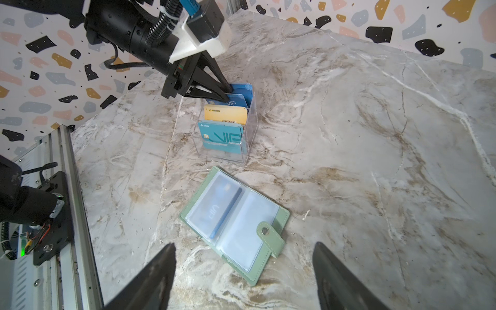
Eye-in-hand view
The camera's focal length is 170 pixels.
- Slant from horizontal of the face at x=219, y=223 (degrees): 2
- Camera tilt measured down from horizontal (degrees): 57
